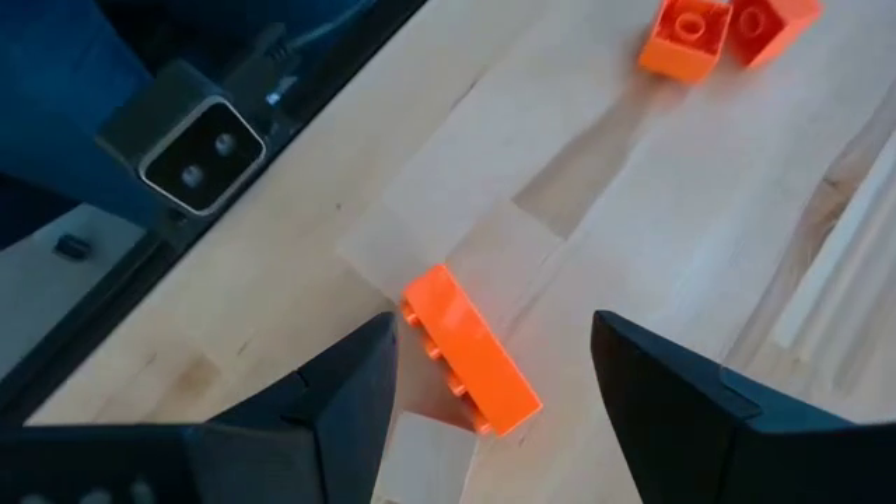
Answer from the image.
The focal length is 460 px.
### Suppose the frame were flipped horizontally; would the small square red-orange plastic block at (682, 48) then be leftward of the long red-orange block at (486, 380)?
yes

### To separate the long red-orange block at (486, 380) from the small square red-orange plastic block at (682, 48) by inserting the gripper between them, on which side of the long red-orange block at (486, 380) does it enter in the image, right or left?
right

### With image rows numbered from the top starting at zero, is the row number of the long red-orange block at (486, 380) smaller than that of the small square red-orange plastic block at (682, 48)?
no

